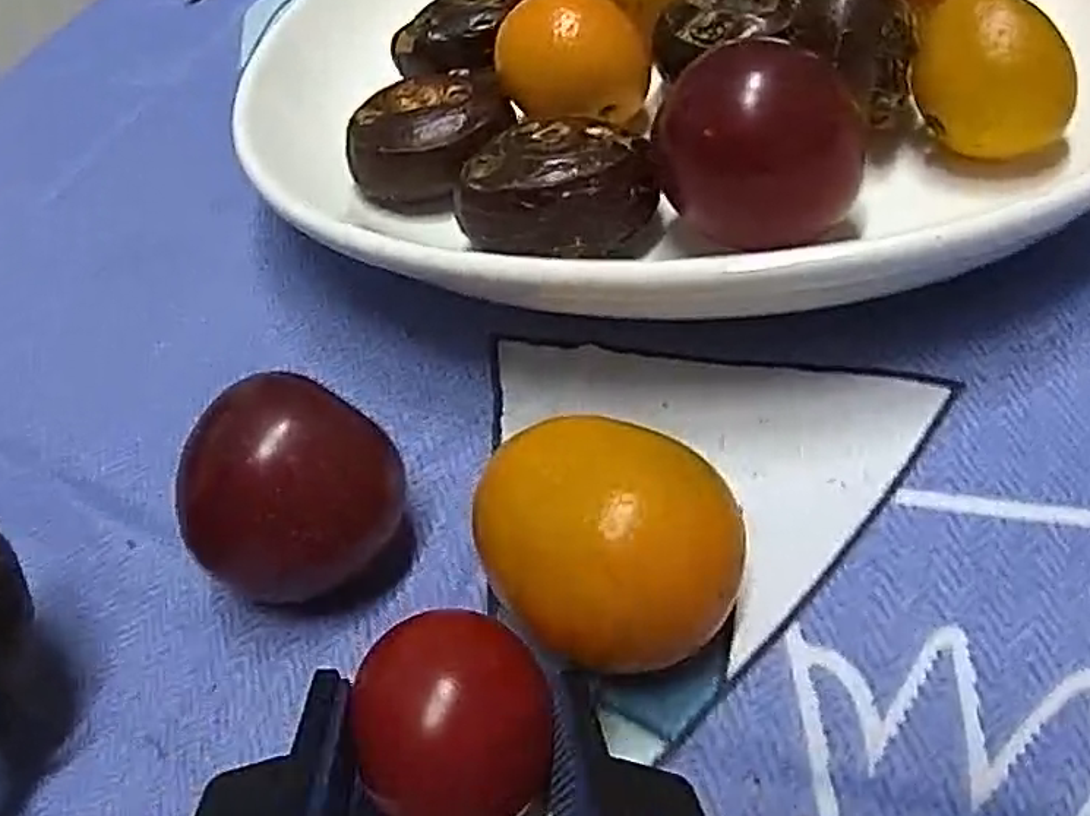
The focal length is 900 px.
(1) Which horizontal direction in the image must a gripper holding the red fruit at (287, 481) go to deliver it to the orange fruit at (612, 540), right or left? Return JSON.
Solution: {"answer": "right"}
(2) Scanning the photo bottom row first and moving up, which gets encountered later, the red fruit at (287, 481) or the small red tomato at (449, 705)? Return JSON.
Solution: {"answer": "the red fruit"}
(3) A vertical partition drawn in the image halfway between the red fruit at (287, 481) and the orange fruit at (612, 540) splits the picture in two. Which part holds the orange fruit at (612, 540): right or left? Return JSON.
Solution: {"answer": "right"}
